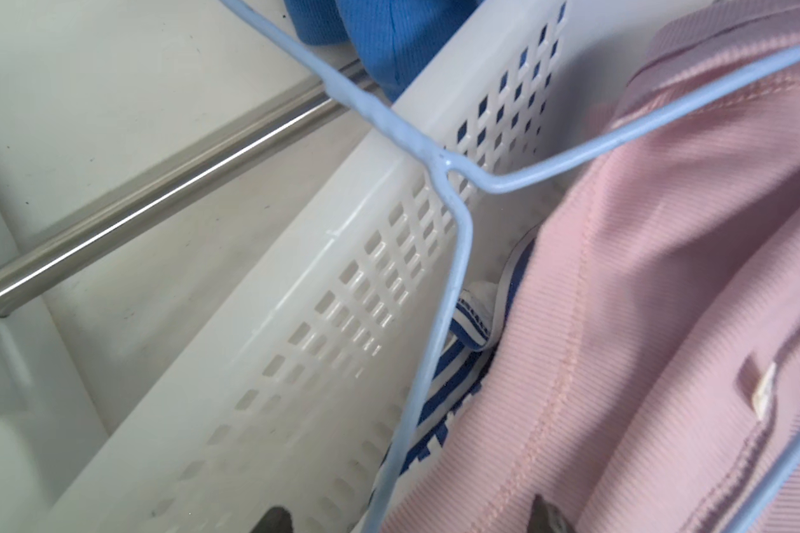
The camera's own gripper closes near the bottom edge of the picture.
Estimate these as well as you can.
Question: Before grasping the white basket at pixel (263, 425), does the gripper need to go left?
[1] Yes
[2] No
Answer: 1

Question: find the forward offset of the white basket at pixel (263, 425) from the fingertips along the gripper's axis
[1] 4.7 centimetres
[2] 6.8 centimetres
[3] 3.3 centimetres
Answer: 3

